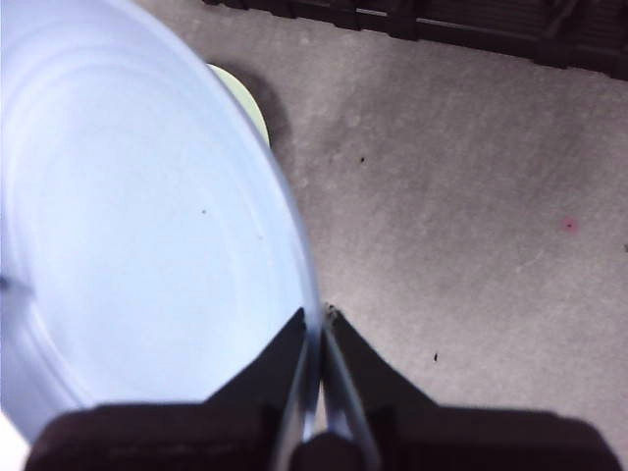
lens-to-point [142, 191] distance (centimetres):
17
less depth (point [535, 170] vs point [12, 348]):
point [12, 348]
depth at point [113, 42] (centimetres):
15
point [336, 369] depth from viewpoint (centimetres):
10
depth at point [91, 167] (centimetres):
17
